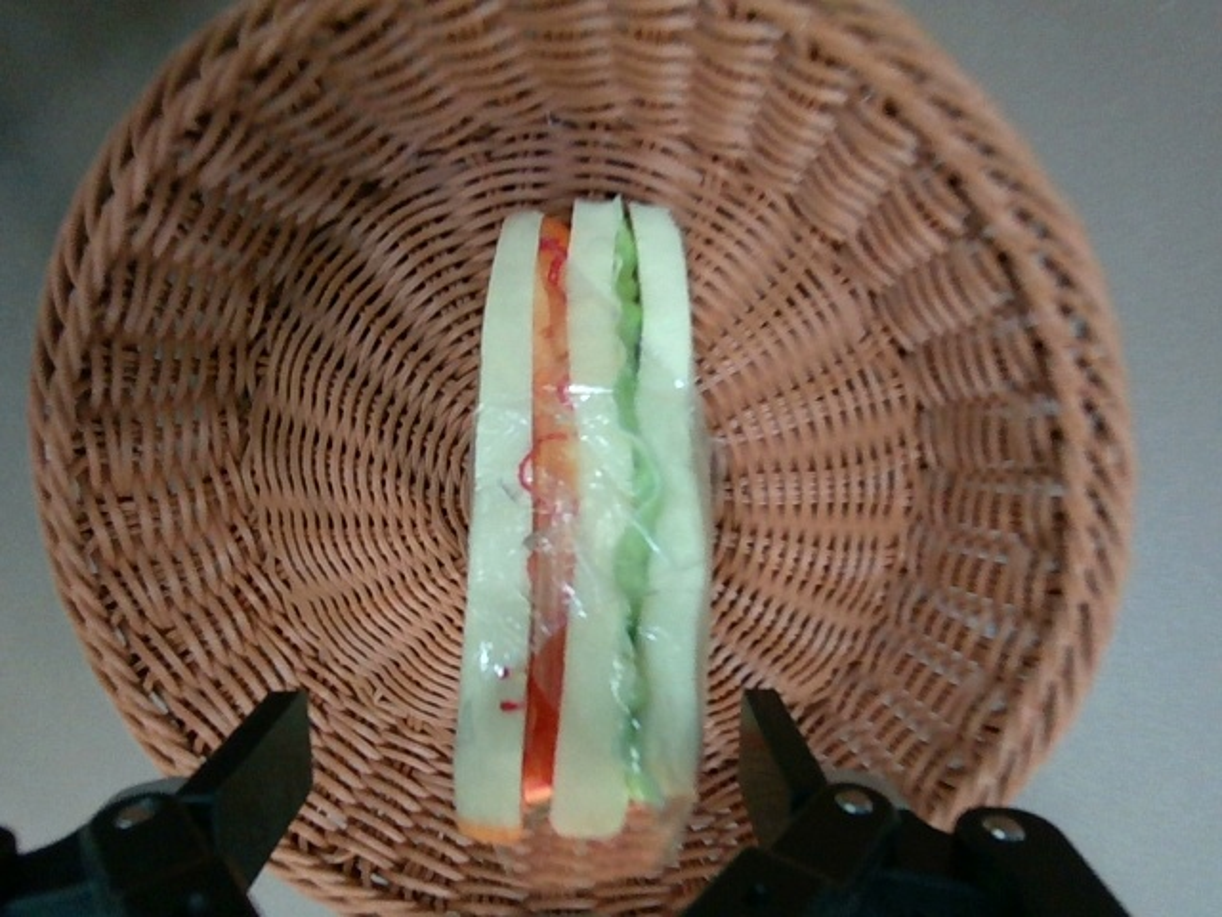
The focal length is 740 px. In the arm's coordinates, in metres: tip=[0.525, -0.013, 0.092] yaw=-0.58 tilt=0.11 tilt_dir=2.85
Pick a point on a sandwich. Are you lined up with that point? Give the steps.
Sandwich: pixel (583, 518)
Where the gripper would land: (561, 705)
Offset right in the picture ~ 0.007 m
Offset up in the picture ~ 0.044 m
Picture right, in the arm's axes = (cos(yaw), sin(yaw)) = (cos(-0.58), sin(-0.58)) = (0.836, -0.548)
Picture up, in the arm's axes = (-sin(yaw), cos(yaw)) = (0.548, 0.836)
Move = offset right * picture right + offset up * picture up = 0.007 * (0.836, -0.548) + 0.044 * (0.548, 0.836) = (0.030, 0.033) m
Goal = tip + move = (0.525, -0.013) + (0.030, 0.033) = (0.555, 0.020) m
Length of the move = sqrt(0.030**2 + 0.033**2) = 0.045 m
Lined up (within 0.02 m)? 0.045 >= 0.02, so no
